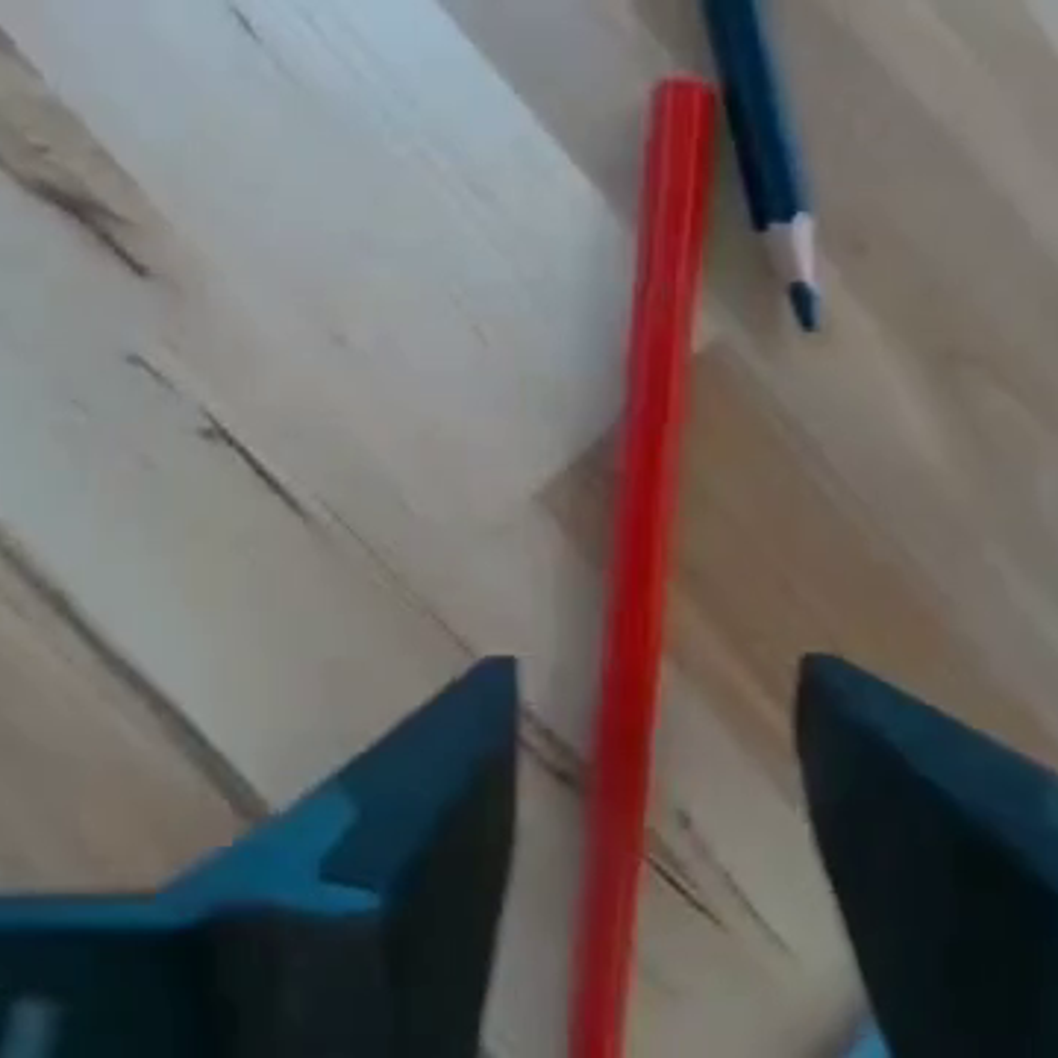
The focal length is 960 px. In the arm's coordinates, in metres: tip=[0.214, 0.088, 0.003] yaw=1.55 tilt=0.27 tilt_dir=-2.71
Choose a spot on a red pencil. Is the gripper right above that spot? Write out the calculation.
Red pencil: pixel (636, 559)
Where the gripper would land: (675, 668)
Gap right in the picture: about -0.005 m
Gap up in the picture: about 0.014 m
Picture right, in the arm's axes = (cos(yaw), sin(yaw)) = (cos(1.55), sin(1.55)) = (0.021, 1.000)
Picture up, in the arm's axes = (-sin(yaw), cos(yaw)) = (-1.000, 0.021)
Move = gap right * picture right + gap up * picture up = -0.005 * (0.021, 1.000) + 0.014 * (-1.000, 0.021) = (-0.014, -0.005) m
Goal = tip + move = (0.214, 0.088) + (-0.014, -0.005) = (0.200, 0.083) m
Distance to move = sqrt((-0.014)^2 + (-0.005)^2) = 0.015 m
Lined up (within 0.02 m)? 0.015 < 0.02, so yes
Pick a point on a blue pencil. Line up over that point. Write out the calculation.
Blue pencil: pixel (759, 133)
Where the gripper would land: (675, 668)
Gap right in the picture: about 0.009 m
Gap up in the picture: about 0.065 m
Picture right, in the arm's axes = (cos(yaw), sin(yaw)) = (cos(1.55), sin(1.55)) = (0.021, 1.000)
Picture up, in the arm's axes = (-sin(yaw), cos(yaw)) = (-1.000, 0.021)
Move = gap right * picture right + gap up * picture up = 0.009 * (0.021, 1.000) + 0.065 * (-1.000, 0.021) = (-0.065, 0.010) m
Goal = tip + move = (0.214, 0.088) + (-0.065, 0.010) = (0.149, 0.098) m
Distance to move = sqrt((-0.065)^2 + 0.010^2) = 0.066 m
Lined up before moving (within 0.02 m)? 0.066 >= 0.02, so no
